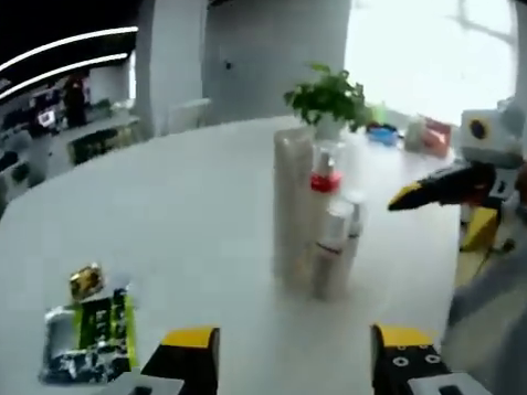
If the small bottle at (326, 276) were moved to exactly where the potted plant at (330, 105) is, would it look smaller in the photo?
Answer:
Yes
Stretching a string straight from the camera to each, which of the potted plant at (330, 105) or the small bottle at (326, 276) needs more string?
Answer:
The potted plant
